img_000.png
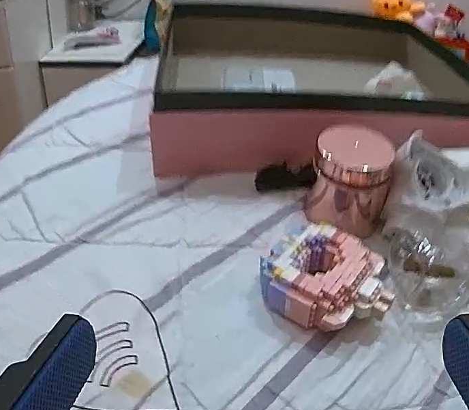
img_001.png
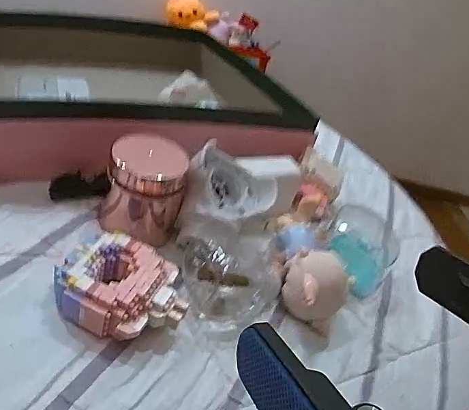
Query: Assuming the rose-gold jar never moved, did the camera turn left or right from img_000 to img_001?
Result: right
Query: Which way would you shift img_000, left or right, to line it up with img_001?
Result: left
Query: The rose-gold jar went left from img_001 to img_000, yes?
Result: no
